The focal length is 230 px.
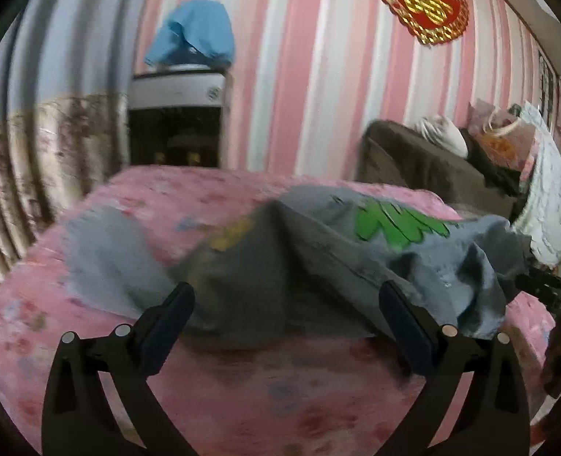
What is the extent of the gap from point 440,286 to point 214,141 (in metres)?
0.744

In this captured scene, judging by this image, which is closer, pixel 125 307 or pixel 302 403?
pixel 302 403

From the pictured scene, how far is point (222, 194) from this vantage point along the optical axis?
0.456 metres

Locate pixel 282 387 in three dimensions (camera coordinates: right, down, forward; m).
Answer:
(0.001, 0.133, 0.154)

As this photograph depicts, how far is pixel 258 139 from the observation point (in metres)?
1.002

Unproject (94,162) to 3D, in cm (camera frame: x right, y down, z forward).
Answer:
(-64.3, -21.9, 55.7)

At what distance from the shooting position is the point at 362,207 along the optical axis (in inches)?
9.47

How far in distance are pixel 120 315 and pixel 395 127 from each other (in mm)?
1081

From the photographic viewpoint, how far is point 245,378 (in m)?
0.158

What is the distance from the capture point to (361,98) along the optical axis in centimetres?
90.6

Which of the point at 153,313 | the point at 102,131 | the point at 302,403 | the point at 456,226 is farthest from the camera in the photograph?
the point at 102,131

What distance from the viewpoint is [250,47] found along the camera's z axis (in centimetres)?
75.5

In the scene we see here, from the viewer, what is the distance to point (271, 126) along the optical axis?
38.14 inches

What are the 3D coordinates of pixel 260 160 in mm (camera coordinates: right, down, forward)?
(-97, -325, 1059)

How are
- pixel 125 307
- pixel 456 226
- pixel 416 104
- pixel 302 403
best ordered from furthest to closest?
1. pixel 416 104
2. pixel 456 226
3. pixel 125 307
4. pixel 302 403

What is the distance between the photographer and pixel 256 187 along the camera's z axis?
1.671 feet

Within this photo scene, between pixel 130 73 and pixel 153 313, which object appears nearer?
pixel 153 313

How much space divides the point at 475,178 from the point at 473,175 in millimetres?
22

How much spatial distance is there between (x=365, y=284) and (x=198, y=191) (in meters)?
0.394

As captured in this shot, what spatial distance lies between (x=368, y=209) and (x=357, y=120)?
3.036ft

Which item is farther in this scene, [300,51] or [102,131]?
[300,51]

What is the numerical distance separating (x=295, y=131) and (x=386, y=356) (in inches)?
39.26

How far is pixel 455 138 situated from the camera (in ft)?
2.274
